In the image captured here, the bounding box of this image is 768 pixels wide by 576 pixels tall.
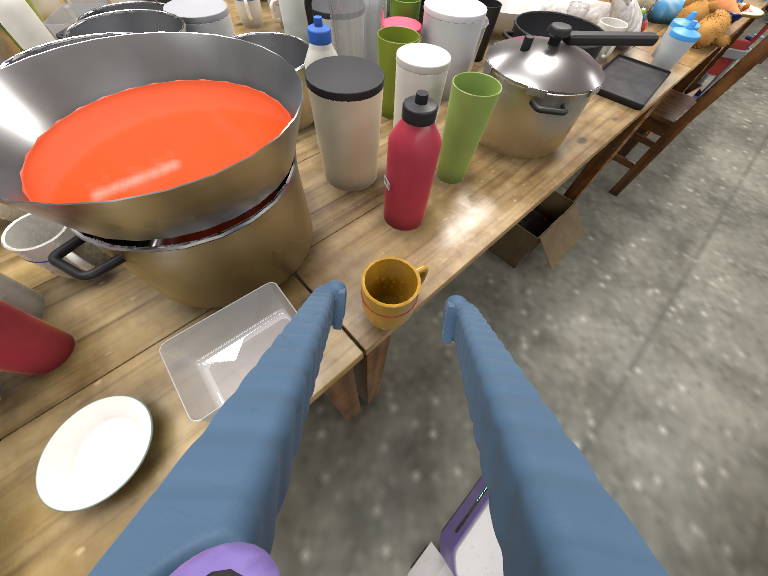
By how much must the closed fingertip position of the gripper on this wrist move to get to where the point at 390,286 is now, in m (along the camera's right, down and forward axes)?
(-0.001, -0.027, 0.118)

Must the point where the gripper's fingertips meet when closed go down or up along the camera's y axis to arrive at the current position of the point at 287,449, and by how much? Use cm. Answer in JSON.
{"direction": "down", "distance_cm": 2.4}

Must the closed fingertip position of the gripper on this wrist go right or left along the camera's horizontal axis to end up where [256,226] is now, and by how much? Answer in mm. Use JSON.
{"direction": "left", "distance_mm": 160}

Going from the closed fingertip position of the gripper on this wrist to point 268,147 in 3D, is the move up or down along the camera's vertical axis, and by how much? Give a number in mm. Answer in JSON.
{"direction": "up", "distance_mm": 153}

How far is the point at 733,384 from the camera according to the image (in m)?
1.193

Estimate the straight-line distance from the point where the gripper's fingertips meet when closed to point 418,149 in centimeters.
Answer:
22.7

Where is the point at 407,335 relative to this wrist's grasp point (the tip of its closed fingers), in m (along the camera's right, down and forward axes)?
(0.094, 0.188, 0.928)

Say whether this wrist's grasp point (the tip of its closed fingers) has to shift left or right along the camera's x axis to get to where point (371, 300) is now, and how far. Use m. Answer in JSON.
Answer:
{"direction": "left", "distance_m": 0.026}

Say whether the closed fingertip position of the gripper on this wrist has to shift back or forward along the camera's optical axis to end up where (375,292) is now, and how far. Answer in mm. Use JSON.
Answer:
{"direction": "forward", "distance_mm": 119}

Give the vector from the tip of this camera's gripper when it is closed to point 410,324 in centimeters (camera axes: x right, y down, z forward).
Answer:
(11.0, 14.3, 95.5)

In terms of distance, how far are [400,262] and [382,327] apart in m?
0.095

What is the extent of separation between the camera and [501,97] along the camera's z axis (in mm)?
556

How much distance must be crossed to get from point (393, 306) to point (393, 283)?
0.303 ft

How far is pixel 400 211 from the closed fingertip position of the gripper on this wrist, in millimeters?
228

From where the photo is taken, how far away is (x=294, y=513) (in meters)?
0.902

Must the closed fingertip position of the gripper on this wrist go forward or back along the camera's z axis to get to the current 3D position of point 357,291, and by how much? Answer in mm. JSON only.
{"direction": "forward", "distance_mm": 137}

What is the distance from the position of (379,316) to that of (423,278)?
0.092 metres

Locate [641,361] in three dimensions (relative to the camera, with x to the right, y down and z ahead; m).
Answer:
(1.147, 0.328, 1.224)

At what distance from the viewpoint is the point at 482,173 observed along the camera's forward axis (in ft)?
1.974

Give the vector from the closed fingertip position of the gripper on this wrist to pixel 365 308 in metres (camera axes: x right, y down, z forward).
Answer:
(-0.036, 0.003, 0.068)
